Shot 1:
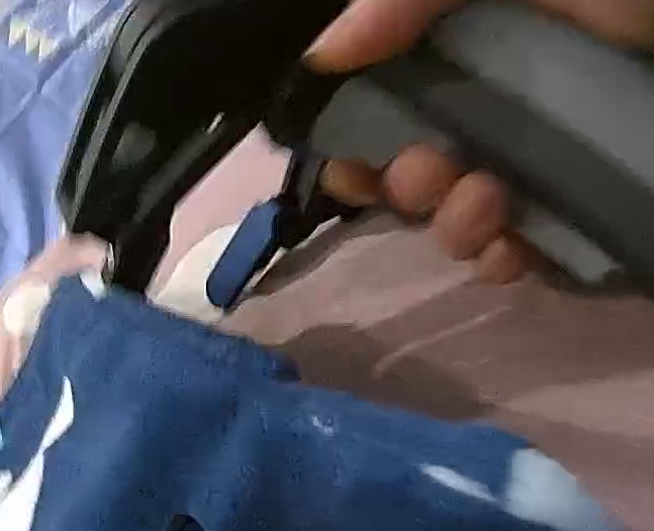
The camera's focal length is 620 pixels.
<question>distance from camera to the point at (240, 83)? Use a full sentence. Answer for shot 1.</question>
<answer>From the lens, the point at (240, 83) is about 5.9 inches away.</answer>
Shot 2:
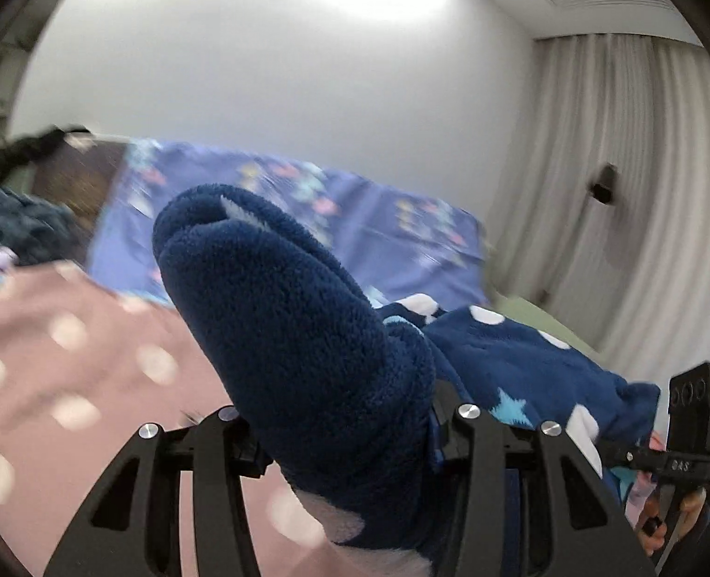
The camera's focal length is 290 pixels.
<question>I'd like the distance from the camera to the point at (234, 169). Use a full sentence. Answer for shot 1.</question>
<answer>The estimated depth of the point at (234, 169) from the camera is 15.0 inches.</answer>
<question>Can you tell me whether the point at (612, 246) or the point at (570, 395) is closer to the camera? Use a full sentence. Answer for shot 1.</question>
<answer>Comparing the point at (612, 246) with the point at (570, 395), the nearer to the camera is the point at (612, 246).</answer>
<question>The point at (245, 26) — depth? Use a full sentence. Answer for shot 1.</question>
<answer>Looking through the camera, the point at (245, 26) is about 5.5 inches away.</answer>
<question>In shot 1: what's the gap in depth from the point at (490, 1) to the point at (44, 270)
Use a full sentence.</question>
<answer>Taking the point at (490, 1) as the reference, the point at (44, 270) is farther away by 23.3 inches.</answer>
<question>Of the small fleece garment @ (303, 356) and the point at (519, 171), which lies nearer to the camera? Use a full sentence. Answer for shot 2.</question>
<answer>For the small fleece garment @ (303, 356) versus the point at (519, 171), closer to the camera is the small fleece garment @ (303, 356).</answer>
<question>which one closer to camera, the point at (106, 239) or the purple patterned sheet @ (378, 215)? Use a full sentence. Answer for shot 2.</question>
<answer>Of the point at (106, 239) and the purple patterned sheet @ (378, 215), the one in front from the camera's view is the point at (106, 239).</answer>
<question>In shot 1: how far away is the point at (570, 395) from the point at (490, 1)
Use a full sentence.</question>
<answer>A string stretched from the point at (490, 1) to the point at (570, 395) would measure 3.7 inches.</answer>
